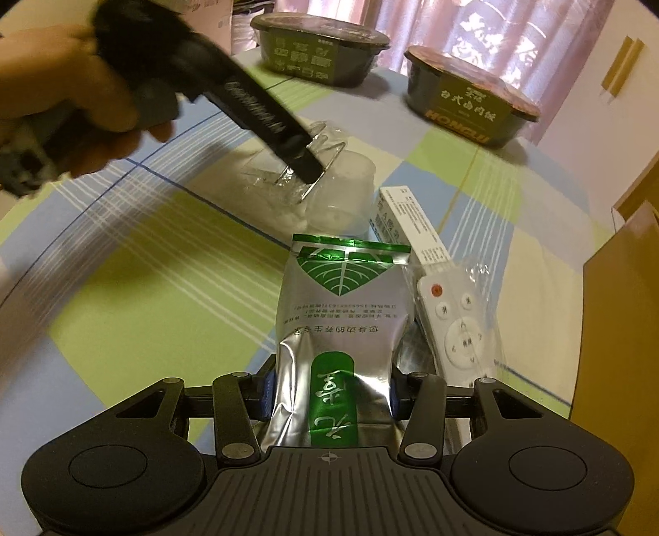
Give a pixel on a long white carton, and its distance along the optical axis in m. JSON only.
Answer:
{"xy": [409, 223], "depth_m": 0.209}

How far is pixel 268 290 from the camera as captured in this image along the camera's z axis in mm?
208

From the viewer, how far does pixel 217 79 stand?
0.122 metres

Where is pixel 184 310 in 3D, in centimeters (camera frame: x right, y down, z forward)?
(-9.6, 2.7, 18.8)

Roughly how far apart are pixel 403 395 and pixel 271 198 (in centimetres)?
19.7

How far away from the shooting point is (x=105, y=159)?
0.139m

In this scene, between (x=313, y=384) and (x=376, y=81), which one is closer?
(x=313, y=384)

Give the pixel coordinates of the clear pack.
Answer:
(330, 194)

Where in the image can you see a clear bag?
(459, 327)

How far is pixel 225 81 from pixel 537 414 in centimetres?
17.7

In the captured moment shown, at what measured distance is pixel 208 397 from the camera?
82mm

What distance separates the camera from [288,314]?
0.426 ft

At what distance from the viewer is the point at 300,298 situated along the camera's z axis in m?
0.134

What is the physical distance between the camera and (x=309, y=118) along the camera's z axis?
338 millimetres

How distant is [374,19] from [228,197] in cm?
129.7

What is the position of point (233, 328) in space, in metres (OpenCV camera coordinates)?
(-0.061, 0.038, 0.188)

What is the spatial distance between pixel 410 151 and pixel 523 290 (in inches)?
7.63

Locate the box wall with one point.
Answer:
(621, 331)

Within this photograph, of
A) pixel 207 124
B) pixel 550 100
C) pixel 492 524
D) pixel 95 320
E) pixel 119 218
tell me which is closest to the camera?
pixel 492 524

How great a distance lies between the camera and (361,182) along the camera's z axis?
0.250 metres

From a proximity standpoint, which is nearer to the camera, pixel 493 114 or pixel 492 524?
pixel 492 524
